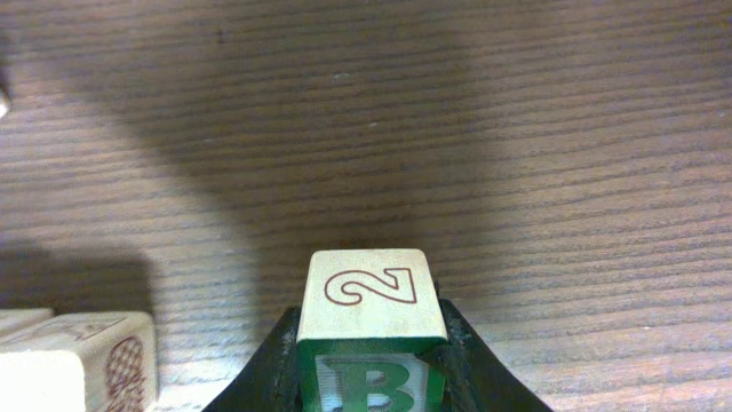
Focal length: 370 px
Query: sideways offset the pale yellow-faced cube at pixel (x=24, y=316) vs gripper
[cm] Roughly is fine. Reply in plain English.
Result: Estimate: 9 cm to the left.
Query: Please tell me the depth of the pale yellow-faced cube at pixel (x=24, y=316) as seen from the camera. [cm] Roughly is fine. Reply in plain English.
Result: 10 cm from the camera.
